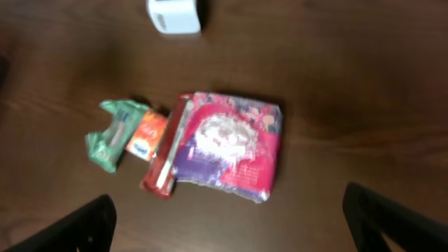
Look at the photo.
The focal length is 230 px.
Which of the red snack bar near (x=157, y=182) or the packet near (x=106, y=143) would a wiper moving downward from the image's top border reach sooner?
the packet
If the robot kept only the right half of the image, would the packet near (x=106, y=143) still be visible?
no
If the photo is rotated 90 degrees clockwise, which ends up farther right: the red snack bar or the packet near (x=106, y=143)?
the packet
